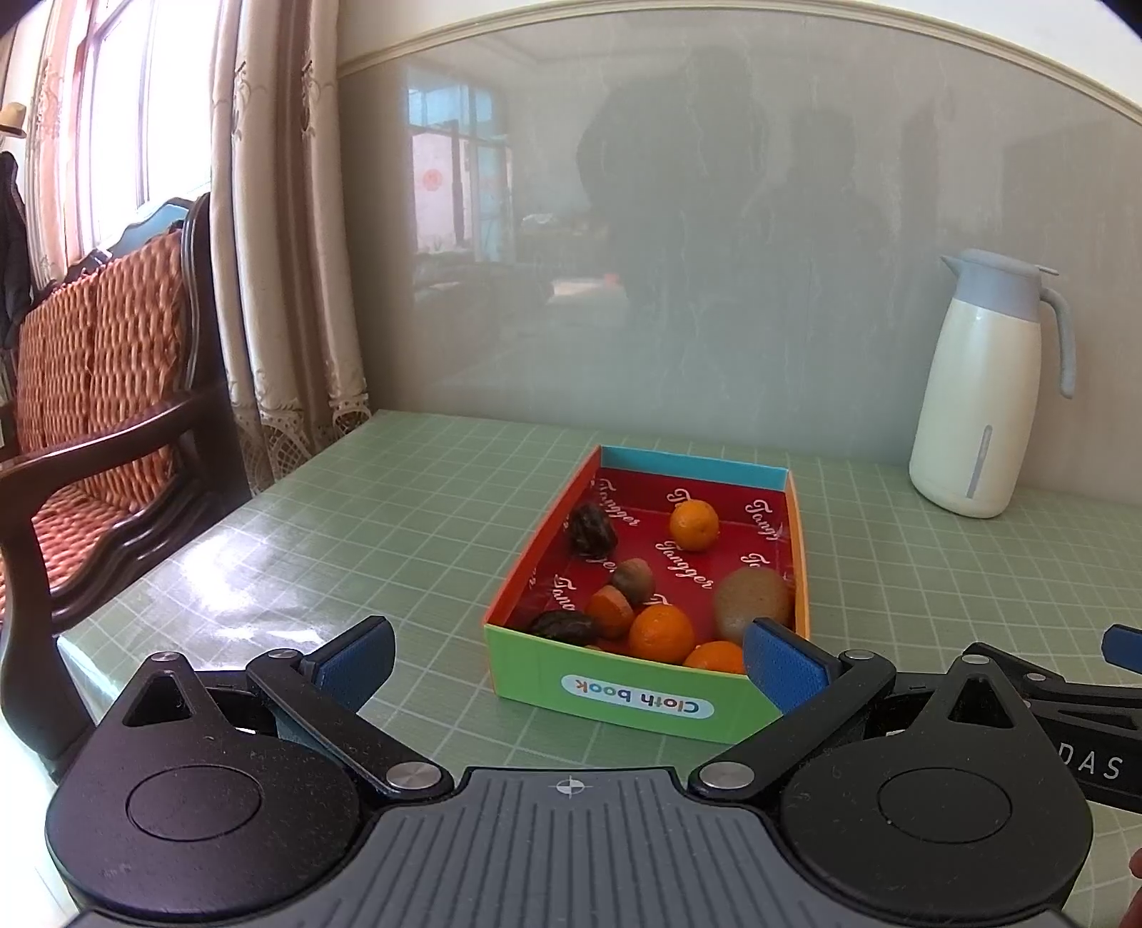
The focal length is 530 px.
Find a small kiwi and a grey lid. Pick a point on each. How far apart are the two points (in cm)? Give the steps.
Small kiwi: pixel (634, 580), depth ≈ 33.1 cm
Grey lid: pixel (997, 288), depth ≈ 33.7 cm
Offset in the image plane ≈ 42.0 cm
Depth offset = 33.7 - 33.1 = 0.6 cm
Straight-line distance = √(offset in the image plane² + depth offset²) = √(42.0² + 0.6²) = 42.0 cm
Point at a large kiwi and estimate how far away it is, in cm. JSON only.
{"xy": [752, 604], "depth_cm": 28.6}
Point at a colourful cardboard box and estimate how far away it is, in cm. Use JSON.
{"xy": [629, 697], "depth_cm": 24.4}
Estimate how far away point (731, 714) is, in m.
0.232
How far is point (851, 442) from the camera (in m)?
0.554
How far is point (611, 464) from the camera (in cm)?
44.4
